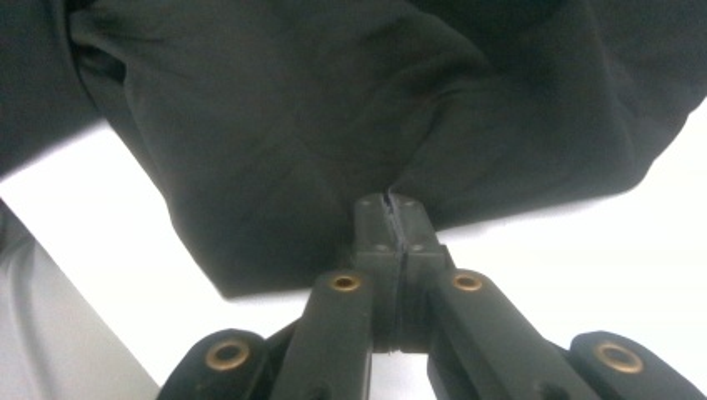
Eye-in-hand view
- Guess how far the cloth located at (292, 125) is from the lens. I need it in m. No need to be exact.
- around 0.13 m
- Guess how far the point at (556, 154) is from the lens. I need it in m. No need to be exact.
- around 0.12 m
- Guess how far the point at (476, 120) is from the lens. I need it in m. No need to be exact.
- around 0.13 m
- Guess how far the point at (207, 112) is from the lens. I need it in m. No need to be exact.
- around 0.12 m
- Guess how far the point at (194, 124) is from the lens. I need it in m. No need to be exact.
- around 0.12 m
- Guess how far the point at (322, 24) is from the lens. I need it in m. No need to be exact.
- around 0.13 m
